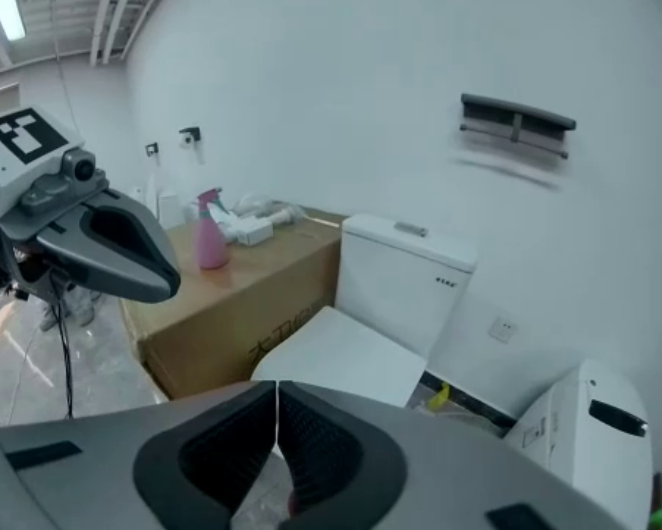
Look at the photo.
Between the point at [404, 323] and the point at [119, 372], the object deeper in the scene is the point at [119, 372].
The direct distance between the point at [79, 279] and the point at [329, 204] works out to 93 cm.
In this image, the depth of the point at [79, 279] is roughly 9 cm.
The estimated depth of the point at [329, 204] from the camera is 96 cm.
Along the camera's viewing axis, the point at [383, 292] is 65 cm out.
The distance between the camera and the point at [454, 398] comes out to 93 cm.
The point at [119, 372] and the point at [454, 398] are 172 cm apart.
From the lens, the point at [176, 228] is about 79 cm away.
